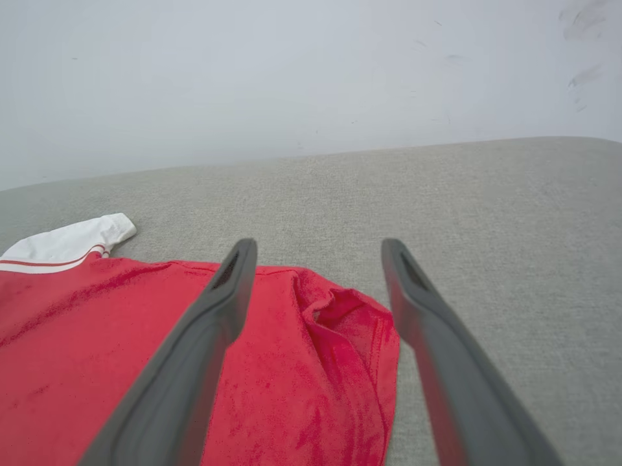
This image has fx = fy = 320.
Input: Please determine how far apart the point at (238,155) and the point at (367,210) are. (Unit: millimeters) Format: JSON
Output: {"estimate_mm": 413}
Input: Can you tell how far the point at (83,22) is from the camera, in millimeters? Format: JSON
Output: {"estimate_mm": 526}
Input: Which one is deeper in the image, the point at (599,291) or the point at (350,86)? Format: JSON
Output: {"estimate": "point at (350,86)"}
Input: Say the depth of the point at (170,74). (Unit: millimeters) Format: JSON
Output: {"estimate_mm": 562}
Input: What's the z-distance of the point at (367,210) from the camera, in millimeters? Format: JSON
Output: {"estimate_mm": 316}
